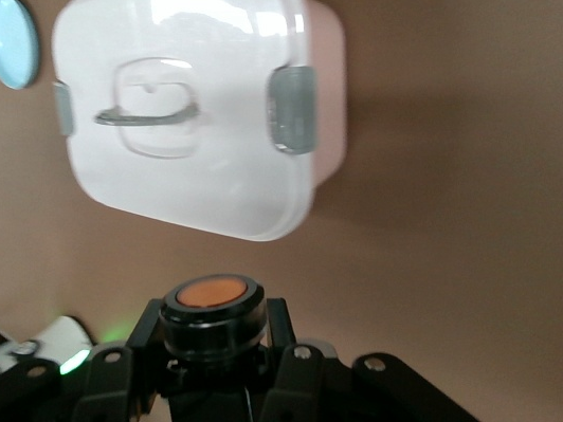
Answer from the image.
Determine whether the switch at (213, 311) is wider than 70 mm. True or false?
False.

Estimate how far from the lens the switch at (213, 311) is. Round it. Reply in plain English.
The switch at (213, 311) has a depth from the camera of 0.13 m.

